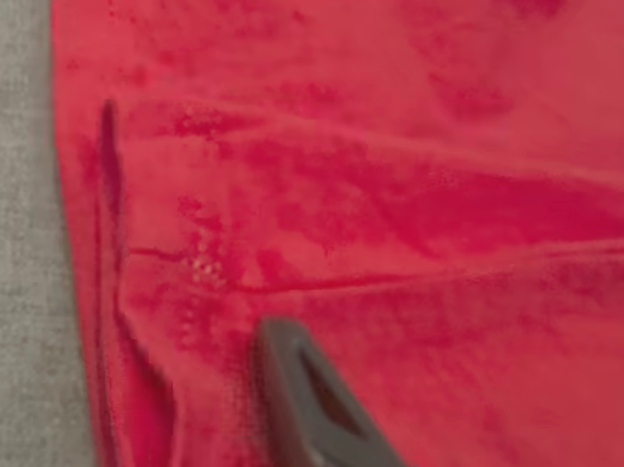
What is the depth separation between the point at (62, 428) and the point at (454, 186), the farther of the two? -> 0.038 meters.
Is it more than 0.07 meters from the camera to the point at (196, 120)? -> Yes.
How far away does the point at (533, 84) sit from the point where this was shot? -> 0.171 meters.
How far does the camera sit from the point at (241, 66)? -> 0.141 meters.
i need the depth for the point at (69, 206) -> 0.111 meters.
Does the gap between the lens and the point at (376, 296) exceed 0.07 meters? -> Yes.
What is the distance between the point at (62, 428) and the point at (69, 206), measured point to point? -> 0.036 meters.
